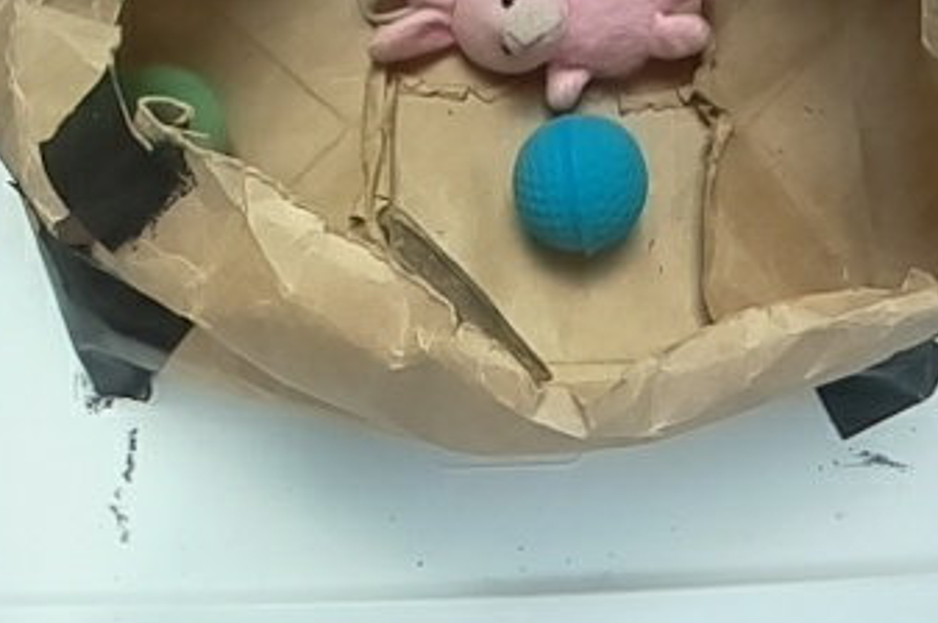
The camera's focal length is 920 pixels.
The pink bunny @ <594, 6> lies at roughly 11 in from the camera.
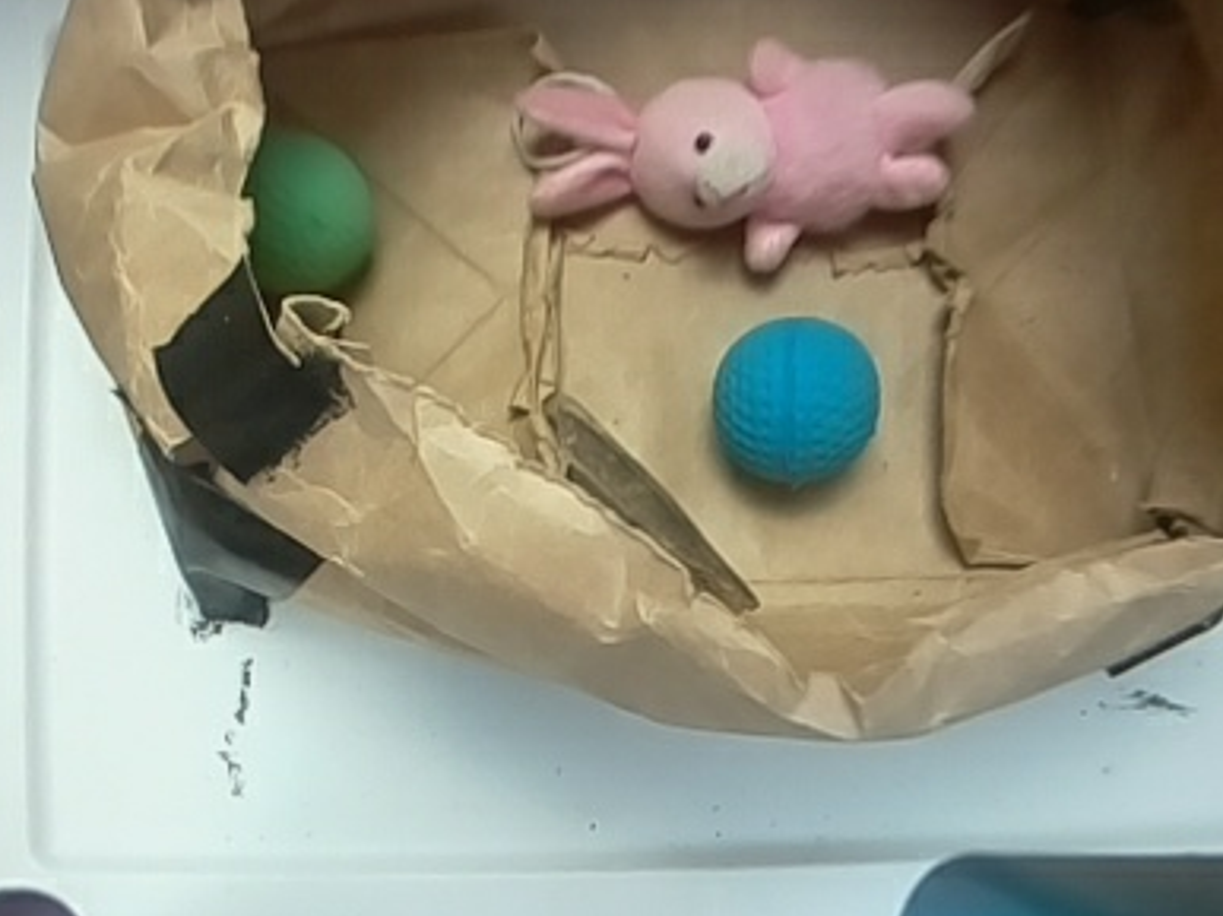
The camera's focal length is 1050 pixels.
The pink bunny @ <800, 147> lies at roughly 10 in from the camera.
